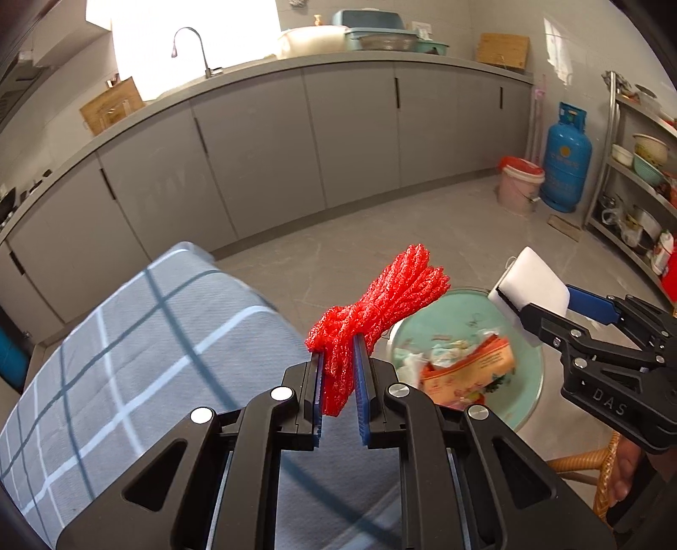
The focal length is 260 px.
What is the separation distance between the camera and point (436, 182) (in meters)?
1.343

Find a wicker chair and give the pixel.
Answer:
[582,463]

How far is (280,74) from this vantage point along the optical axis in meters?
0.731

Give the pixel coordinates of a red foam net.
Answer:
(376, 305)

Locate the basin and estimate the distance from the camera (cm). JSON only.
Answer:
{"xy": [525, 363], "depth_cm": 28.9}

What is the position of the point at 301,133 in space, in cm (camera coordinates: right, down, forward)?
(-13.7, -57.2, 92.3)

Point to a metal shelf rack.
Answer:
[635, 178]

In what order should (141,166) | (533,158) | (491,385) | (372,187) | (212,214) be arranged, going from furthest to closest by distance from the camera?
1. (533,158)
2. (372,187)
3. (212,214)
4. (141,166)
5. (491,385)

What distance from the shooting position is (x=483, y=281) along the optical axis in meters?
0.874

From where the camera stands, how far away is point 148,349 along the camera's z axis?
0.222m

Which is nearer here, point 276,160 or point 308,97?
point 308,97

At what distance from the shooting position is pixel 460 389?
1.066ft

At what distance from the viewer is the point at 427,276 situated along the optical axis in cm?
14.1

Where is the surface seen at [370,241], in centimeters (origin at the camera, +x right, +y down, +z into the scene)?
(14.9, -15.5, 111.0)

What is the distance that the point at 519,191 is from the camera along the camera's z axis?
104.8 cm

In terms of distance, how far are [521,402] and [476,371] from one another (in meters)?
0.085

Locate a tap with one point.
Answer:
(204, 57)

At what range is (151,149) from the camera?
706 millimetres

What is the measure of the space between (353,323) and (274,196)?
104.7 cm

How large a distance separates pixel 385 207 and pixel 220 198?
798 millimetres

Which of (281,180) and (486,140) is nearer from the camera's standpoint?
(281,180)

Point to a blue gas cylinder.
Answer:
(565,156)

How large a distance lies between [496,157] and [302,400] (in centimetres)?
190.6
